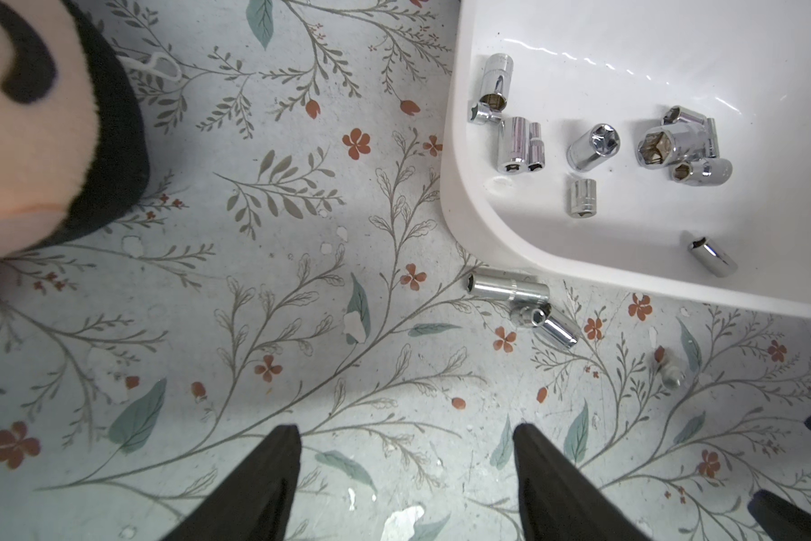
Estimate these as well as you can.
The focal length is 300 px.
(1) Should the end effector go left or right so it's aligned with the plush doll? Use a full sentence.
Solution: To bring the tool in line with the plush doll, nudge it left.
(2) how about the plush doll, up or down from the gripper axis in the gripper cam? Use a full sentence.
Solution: In my own camera frame, to point at the plush doll I have to go up.
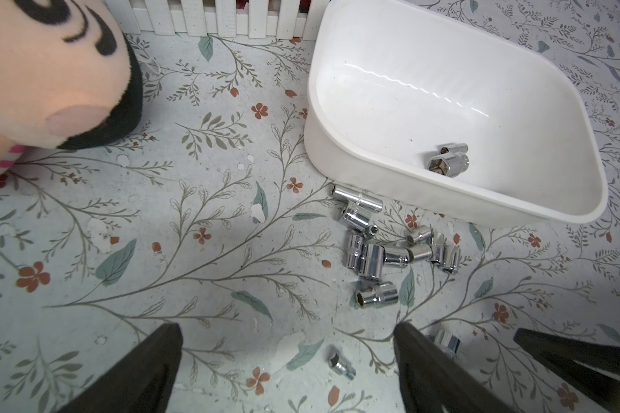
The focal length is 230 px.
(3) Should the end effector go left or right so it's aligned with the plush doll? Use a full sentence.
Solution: To bring the tool in line with the plush doll, nudge it left.
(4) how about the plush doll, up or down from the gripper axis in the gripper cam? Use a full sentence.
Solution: In my own camera frame, to point at the plush doll I have to go up.
